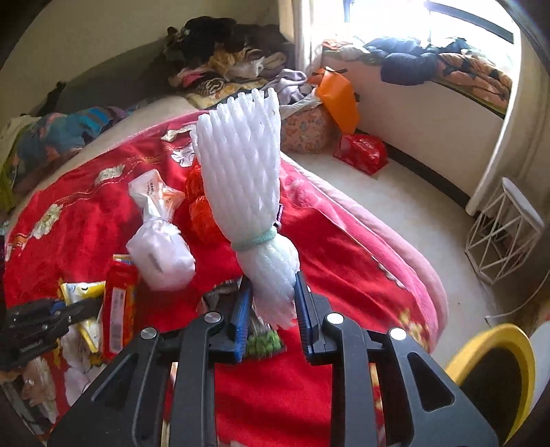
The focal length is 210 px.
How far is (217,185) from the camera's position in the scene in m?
0.089

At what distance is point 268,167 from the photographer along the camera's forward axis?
89mm

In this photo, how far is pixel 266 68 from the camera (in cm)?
131.9

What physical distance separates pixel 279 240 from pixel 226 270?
11.4cm

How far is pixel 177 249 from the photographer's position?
0.170 m

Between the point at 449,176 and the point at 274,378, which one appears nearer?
the point at 274,378

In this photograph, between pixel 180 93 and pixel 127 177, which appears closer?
pixel 127 177

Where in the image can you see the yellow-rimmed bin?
[495,371]

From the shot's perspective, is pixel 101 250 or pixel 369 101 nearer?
pixel 101 250

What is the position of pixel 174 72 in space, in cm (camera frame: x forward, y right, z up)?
(115.1, -75.4, 116.5)

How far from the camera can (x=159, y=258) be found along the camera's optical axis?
0.489 feet

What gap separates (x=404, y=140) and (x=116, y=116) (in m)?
2.027

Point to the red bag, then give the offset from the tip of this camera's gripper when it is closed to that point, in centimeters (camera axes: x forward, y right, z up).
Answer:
(203, 213), offset (7.4, -7.2, 4.8)

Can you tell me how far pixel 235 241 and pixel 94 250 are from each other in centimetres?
26.4

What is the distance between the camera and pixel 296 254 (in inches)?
4.41

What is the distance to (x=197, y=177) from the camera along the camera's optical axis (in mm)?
221

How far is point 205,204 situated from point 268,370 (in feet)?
0.541

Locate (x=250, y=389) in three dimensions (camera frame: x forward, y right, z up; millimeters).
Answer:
(127, -18, -128)

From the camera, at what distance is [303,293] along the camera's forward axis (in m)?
0.093
